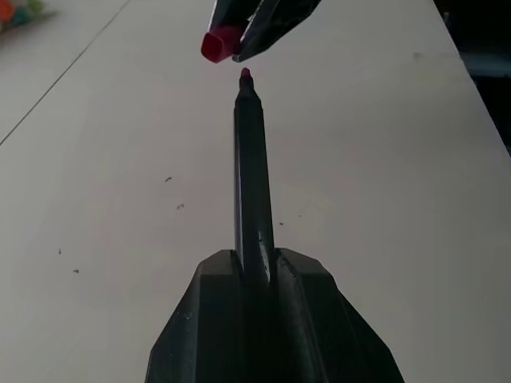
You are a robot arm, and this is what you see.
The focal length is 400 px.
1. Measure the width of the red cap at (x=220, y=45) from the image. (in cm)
1.4 cm
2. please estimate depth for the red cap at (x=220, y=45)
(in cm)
15.0 cm
